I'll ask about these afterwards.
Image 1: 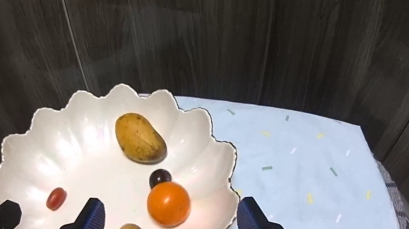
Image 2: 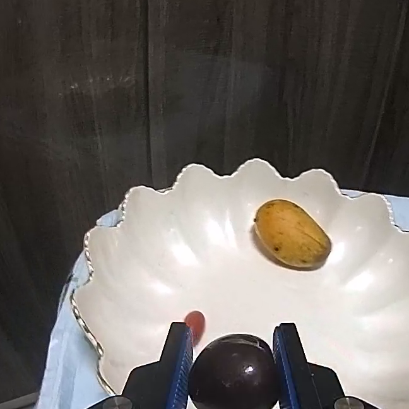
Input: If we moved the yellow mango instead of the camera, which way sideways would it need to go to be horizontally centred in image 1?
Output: right
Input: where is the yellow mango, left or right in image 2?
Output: right
